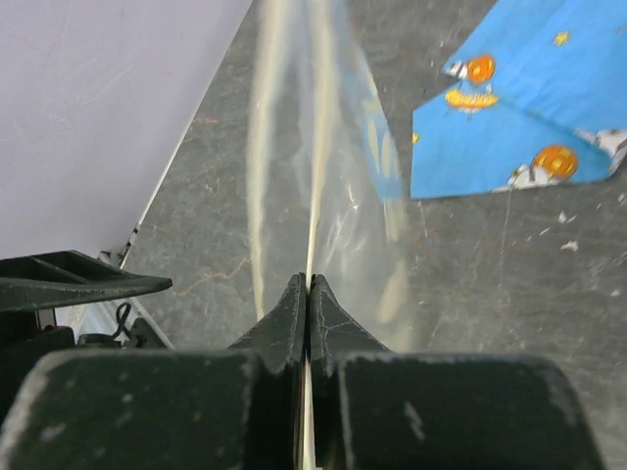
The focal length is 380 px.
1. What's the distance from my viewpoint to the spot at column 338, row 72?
50 cm
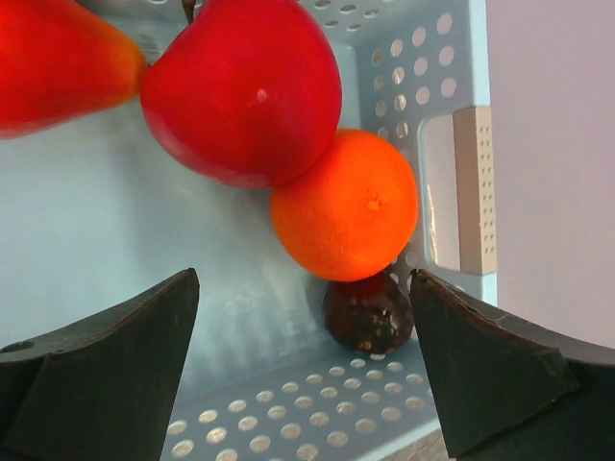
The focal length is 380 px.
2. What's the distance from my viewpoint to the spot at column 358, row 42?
22 cm
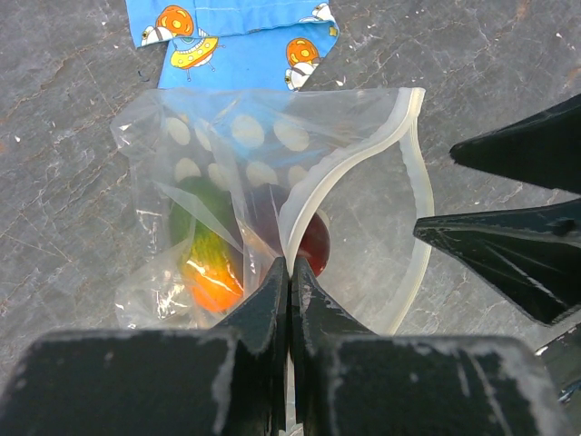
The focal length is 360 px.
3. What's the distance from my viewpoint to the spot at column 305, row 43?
36 cm
